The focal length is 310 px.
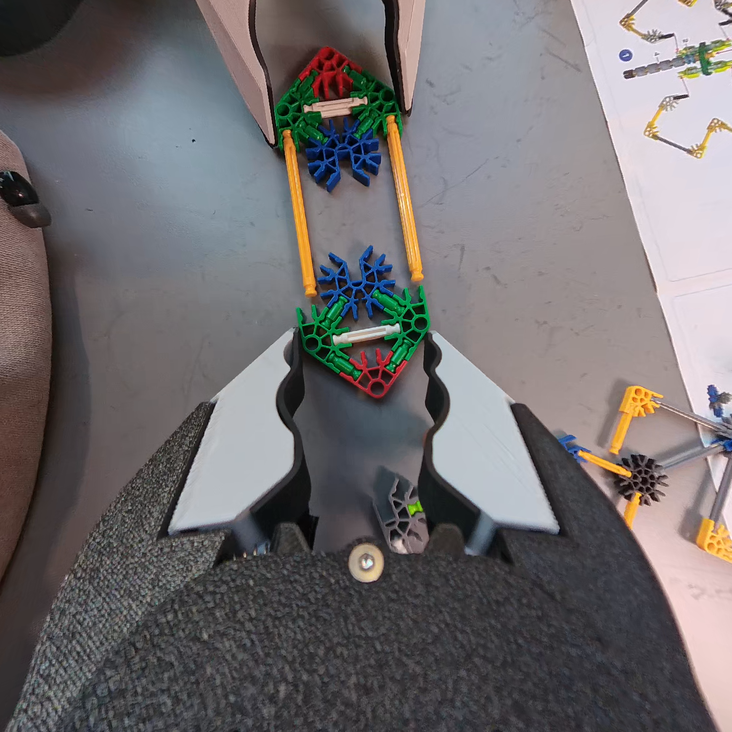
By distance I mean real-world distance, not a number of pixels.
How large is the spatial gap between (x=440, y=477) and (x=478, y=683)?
0.034 meters

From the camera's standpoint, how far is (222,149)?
161mm

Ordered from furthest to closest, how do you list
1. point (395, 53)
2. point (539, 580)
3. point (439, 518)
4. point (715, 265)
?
1. point (715, 265)
2. point (395, 53)
3. point (439, 518)
4. point (539, 580)

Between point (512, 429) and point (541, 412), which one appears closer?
point (512, 429)

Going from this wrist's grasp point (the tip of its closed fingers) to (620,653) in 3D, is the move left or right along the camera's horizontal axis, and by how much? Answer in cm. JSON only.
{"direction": "right", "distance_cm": 3.8}

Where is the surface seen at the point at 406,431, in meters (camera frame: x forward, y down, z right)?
(0.151, 0.032, 0.020)

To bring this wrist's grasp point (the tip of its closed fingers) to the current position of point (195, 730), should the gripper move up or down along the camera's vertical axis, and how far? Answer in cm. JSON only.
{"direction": "down", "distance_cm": 5.8}

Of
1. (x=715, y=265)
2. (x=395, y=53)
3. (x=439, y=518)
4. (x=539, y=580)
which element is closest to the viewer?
(x=539, y=580)

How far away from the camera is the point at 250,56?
12.6 centimetres

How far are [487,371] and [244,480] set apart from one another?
0.124 m

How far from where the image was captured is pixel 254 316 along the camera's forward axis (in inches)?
6.09

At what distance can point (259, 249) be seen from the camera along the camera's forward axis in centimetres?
15.7

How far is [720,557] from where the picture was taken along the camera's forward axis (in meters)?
0.140

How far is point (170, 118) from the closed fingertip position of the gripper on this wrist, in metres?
0.155

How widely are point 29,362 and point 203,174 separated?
0.388 ft

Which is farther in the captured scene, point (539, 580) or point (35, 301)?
point (35, 301)

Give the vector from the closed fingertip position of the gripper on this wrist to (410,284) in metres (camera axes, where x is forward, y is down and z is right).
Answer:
(0.004, -0.027, 0.023)

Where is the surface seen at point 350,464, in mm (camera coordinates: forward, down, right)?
(150, 48, -8)

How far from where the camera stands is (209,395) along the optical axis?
0.497 ft

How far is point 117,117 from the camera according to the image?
0.161m

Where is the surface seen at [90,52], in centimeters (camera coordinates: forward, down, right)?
(16.3, -16.7, -14.7)

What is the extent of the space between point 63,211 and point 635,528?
32.5 cm

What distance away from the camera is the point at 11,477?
0.135 metres

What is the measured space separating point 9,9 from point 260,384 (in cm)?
22.3

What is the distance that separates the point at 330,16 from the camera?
16.6 cm

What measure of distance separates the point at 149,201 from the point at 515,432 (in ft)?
0.650
